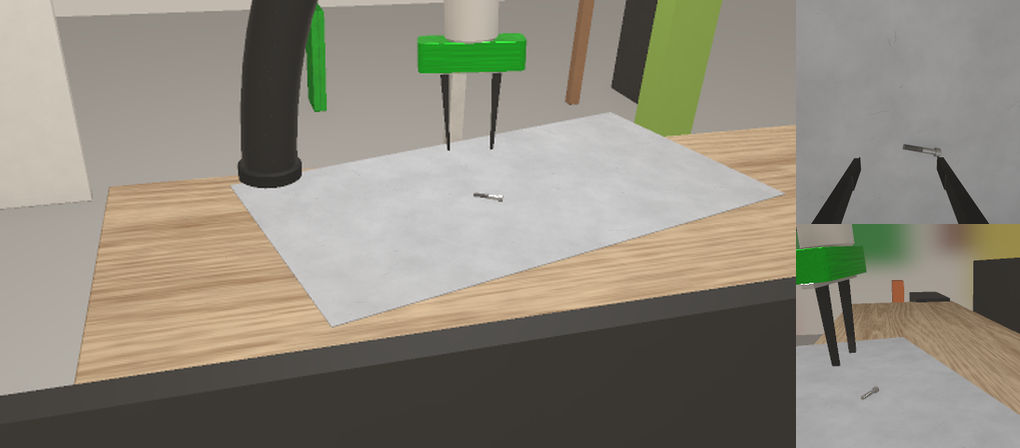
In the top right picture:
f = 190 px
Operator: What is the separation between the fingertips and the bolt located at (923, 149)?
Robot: about 67 mm
